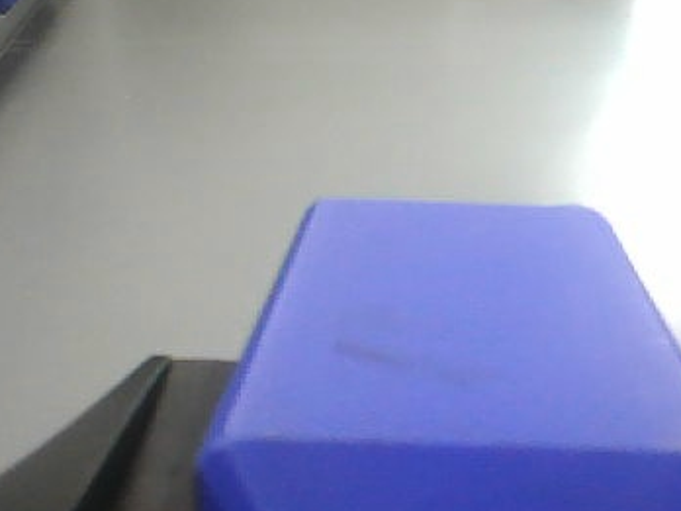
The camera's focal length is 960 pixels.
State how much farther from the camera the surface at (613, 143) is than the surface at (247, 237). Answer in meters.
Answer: 0.34 m
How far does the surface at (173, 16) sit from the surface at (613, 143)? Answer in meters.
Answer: 1.63 m
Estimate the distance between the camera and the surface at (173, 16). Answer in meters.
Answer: 3.33 m
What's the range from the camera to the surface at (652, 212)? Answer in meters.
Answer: 2.14 m
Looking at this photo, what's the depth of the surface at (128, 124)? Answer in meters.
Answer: 2.60 m
